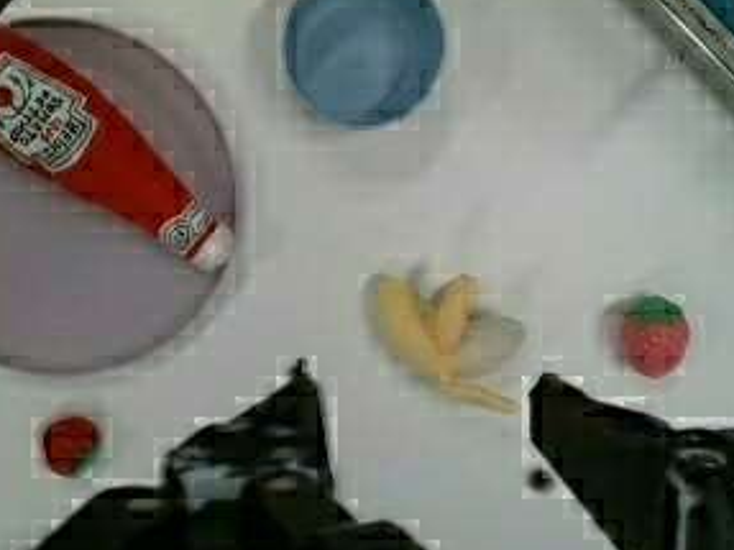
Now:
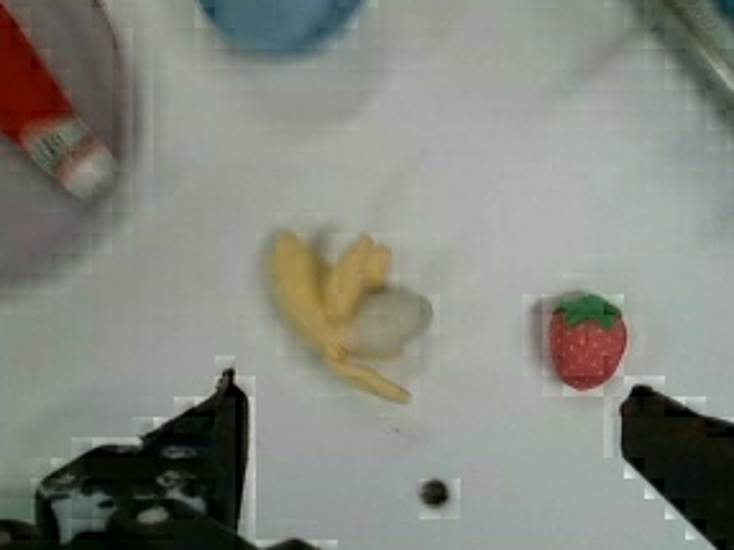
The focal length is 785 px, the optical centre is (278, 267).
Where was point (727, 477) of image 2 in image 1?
on the gripper
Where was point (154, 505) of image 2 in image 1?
on the gripper
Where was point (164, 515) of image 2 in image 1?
on the gripper
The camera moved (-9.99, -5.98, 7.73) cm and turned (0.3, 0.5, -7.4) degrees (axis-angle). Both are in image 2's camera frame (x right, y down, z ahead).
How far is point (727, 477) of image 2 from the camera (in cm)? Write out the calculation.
Match in image 1: it moves with the camera, so can't triangulate
Depth by eye ≈ 13.7 cm
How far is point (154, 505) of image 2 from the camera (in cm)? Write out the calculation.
Match in image 1: it moves with the camera, so can't triangulate
Depth by eye ≈ 10.2 cm
